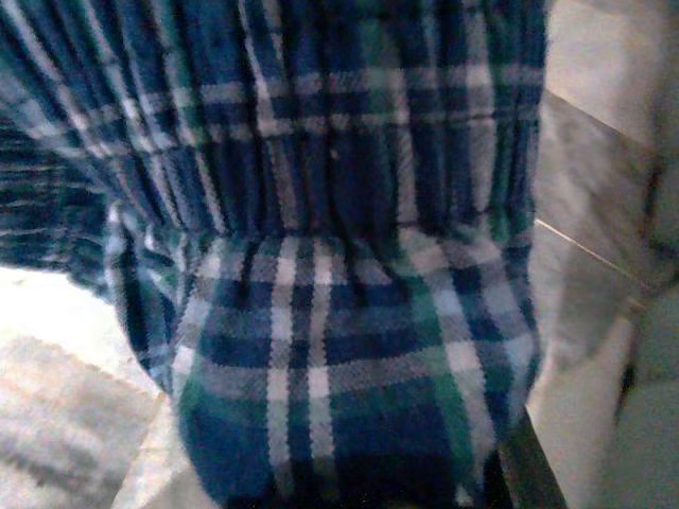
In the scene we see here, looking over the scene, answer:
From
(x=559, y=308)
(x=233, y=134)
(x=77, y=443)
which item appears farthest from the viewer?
(x=559, y=308)

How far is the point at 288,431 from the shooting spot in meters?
0.063

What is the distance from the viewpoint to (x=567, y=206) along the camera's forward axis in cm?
85.8

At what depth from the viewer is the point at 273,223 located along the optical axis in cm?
6.5

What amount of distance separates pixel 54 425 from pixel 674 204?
108.5 cm

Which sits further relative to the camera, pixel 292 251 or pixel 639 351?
pixel 639 351

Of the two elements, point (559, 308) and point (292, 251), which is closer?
point (292, 251)

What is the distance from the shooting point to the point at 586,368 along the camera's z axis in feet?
2.532

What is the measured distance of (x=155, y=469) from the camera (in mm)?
608

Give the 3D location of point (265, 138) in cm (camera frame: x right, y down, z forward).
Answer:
(-1.1, -1.6, 6.2)

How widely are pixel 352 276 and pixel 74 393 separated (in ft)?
2.326

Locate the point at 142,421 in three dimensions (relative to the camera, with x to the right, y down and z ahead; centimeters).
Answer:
(-28.7, 25.0, 62.3)

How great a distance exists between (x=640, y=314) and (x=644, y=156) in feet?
1.138

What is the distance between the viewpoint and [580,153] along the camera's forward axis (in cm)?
89.5

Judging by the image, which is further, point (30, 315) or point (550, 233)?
point (550, 233)

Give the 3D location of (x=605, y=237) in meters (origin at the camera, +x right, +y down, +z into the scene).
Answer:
(0.530, -0.026, 0.852)

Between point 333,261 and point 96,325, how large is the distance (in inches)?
27.79

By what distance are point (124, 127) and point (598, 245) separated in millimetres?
951

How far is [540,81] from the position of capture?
69mm

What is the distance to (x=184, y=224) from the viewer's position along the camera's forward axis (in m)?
0.071

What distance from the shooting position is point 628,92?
0.955 metres

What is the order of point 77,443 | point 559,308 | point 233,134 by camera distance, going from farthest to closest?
1. point 559,308
2. point 77,443
3. point 233,134
